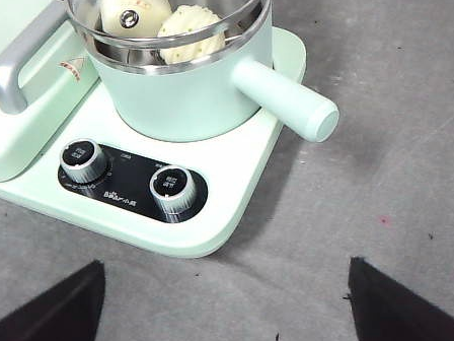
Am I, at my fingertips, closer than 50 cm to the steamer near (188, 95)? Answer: Yes.
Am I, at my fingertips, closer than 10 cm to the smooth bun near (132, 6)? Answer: No.
